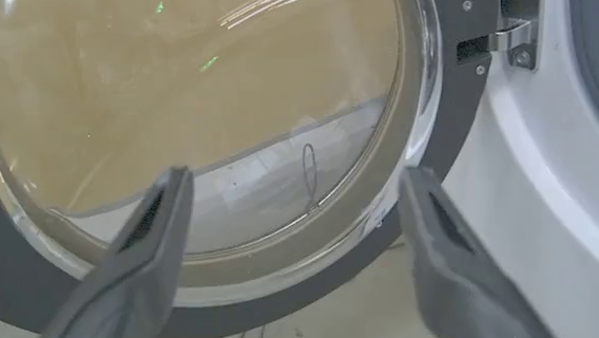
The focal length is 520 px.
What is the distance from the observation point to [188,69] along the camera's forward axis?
0.32 metres

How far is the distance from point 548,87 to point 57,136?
0.38 m

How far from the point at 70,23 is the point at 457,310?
28.1 cm

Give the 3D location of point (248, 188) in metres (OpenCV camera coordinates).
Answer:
(-0.035, 0.013, 0.350)

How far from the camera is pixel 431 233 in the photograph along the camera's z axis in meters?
0.09

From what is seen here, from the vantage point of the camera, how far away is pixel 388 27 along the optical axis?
1.093ft

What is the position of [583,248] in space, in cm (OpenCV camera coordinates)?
(24.4, 6.8, 44.5)

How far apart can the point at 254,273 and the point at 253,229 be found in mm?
30

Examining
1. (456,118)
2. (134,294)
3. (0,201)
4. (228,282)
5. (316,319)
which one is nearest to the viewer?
(134,294)

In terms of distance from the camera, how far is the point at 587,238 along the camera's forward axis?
444 mm

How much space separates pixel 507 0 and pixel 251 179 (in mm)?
257

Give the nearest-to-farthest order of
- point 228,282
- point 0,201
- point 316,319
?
point 0,201 → point 228,282 → point 316,319

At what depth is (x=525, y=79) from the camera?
44.5 centimetres

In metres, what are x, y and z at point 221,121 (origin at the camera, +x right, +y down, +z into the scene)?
(-0.050, -0.030, 0.331)

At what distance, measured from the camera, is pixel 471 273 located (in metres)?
0.08

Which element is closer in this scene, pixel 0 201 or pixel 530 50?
pixel 0 201

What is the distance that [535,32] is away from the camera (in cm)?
41.4

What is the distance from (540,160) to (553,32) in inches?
4.53

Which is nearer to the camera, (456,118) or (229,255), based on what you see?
(229,255)

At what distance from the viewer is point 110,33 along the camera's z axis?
0.973 ft

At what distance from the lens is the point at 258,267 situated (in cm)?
35.9

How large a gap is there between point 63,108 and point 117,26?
0.193ft
